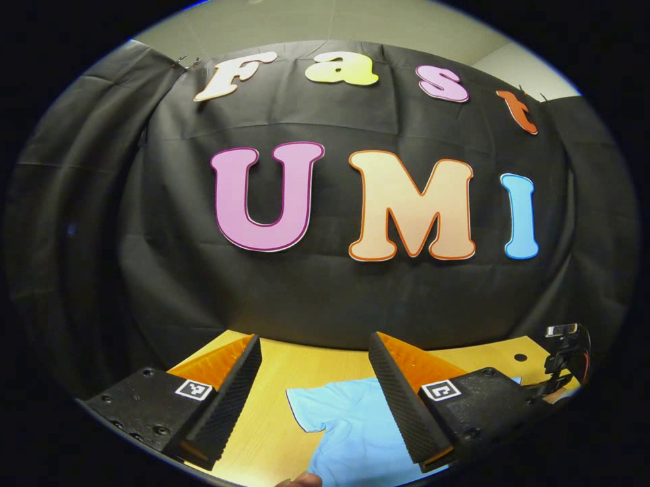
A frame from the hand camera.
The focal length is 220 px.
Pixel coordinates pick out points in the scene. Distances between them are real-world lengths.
| spatial distance pixel (271, 402) to pixel (287, 212) | 48.5 cm |
| depth of pixel (243, 93) | 55.2 cm |
| depth to pixel (425, 227) | 47.3 cm |
| camera-nearest of pixel (271, 402) and pixel (206, 113) | Pixel (271, 402) |
| pixel (490, 201) depth from viewpoint | 45.0 cm |
